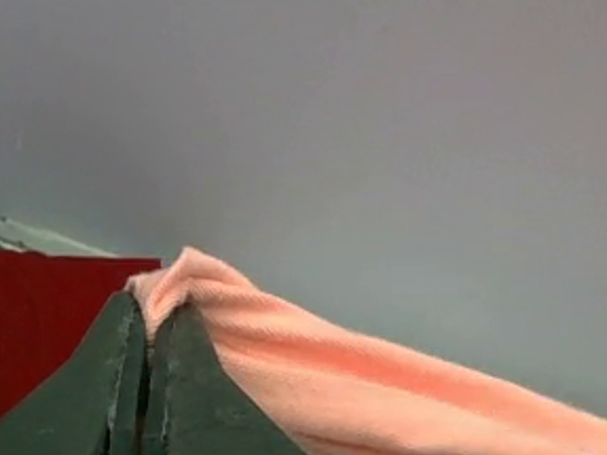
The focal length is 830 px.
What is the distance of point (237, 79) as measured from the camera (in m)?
0.71

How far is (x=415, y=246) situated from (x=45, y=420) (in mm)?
732

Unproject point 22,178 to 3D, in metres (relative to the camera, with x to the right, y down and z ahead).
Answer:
(-0.296, -0.051, 0.842)

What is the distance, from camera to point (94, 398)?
0.307 feet

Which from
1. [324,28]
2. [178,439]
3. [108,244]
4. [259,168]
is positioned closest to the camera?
[178,439]

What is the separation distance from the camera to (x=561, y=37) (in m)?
0.64

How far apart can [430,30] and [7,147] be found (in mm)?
435

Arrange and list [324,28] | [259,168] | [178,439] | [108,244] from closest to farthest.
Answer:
[178,439] < [324,28] < [259,168] < [108,244]

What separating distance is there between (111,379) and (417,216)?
2.278 feet

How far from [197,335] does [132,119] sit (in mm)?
670

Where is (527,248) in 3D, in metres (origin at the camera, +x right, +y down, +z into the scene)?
(0.201, 0.019, 0.783)

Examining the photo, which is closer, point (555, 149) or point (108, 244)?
point (555, 149)

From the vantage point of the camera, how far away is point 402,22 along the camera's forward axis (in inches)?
25.76

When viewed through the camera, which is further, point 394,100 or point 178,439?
point 394,100

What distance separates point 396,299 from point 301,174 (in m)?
0.18

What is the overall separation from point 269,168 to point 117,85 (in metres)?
0.16

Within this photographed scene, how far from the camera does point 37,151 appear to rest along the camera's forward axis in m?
0.81

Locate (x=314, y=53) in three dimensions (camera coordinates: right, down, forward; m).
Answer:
(0.007, -0.142, 0.686)

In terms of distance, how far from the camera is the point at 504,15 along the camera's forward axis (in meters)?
0.64

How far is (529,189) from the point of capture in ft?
2.42

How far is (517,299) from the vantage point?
826mm

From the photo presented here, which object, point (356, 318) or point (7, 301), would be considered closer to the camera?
point (7, 301)

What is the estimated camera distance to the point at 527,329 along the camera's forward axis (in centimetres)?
85.0
